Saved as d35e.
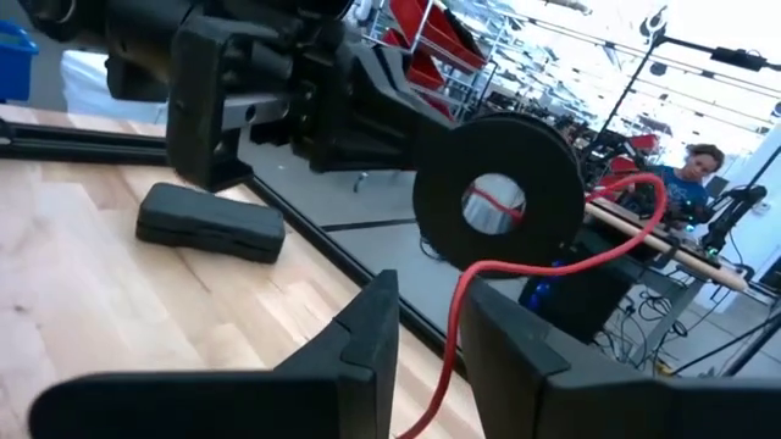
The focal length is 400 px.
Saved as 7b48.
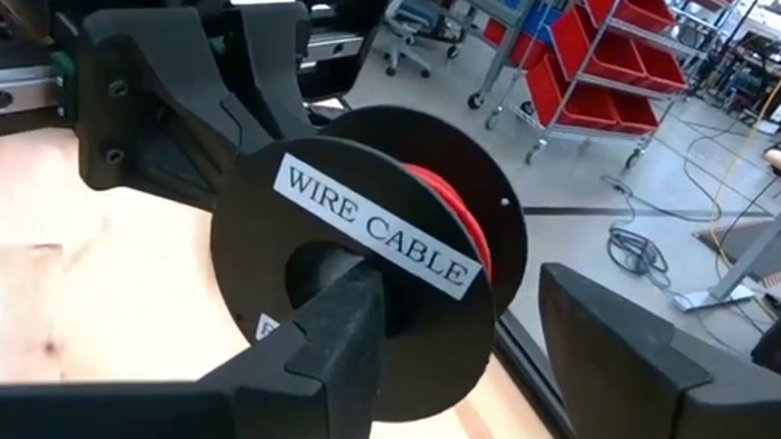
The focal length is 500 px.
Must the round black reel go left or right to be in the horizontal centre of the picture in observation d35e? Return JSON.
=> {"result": "left"}
